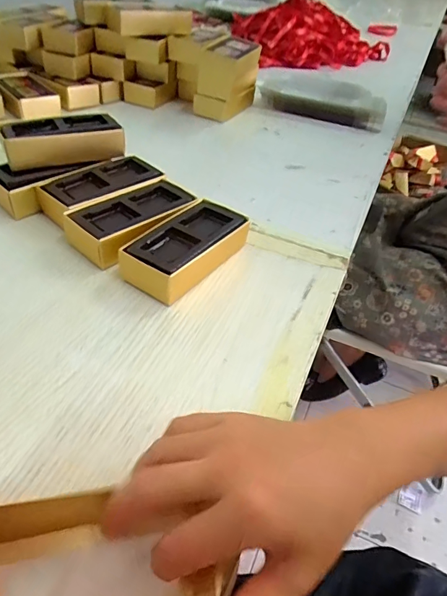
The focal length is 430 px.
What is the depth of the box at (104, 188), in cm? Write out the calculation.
Edges: (43, 212), (145, 161)
Physical span ≈ 11.7 cm
Span in pixels = √((145 - 43)² + (212 - 161)²) = 114 px
Distance = focal length × physical span / span in pixels = 430 × 11.7 / 114 = 44.1 cm
